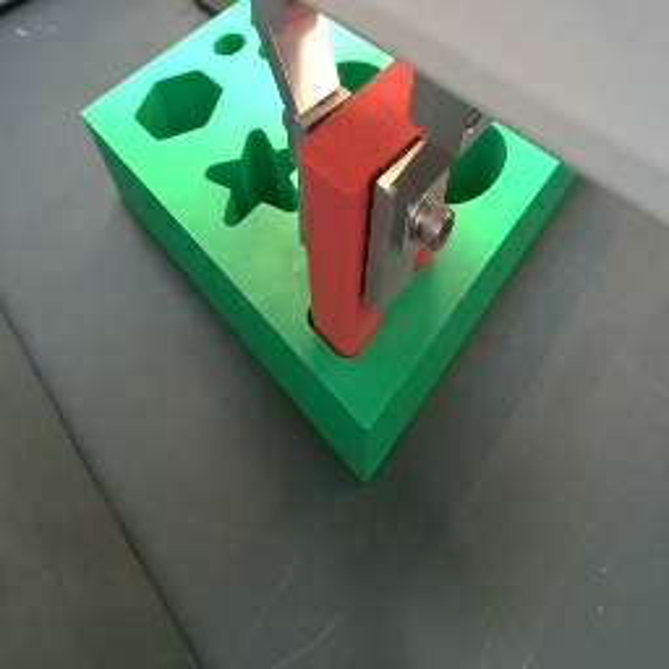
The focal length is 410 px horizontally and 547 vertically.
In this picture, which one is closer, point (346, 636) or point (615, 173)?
point (615, 173)

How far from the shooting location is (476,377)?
0.701ft

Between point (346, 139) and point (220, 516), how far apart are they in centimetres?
14.1

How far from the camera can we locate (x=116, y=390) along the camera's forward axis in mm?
225

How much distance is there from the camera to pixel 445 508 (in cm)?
18.8

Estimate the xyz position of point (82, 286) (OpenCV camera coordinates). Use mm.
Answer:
(-155, -25, 258)

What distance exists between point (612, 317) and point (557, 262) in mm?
37

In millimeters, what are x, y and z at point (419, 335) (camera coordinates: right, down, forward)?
(38, -1, 168)

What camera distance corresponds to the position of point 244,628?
17.3 cm

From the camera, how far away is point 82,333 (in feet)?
0.798

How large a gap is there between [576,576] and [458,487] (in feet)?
0.176

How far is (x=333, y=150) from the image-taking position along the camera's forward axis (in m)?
0.119

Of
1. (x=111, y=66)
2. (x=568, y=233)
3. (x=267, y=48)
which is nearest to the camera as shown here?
(x=267, y=48)

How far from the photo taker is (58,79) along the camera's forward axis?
35.9cm

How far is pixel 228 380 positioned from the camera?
223mm

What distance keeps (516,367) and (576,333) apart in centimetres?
3.9

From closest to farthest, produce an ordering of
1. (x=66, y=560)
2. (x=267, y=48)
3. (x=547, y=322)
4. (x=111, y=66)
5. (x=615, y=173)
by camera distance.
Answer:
(x=615, y=173)
(x=267, y=48)
(x=66, y=560)
(x=547, y=322)
(x=111, y=66)

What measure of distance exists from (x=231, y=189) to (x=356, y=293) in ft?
0.411

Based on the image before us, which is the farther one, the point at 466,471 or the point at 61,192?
the point at 61,192

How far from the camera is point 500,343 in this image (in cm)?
22.1

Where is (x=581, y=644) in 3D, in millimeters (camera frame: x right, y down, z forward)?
(102, 92, 162)

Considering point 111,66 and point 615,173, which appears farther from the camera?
point 111,66
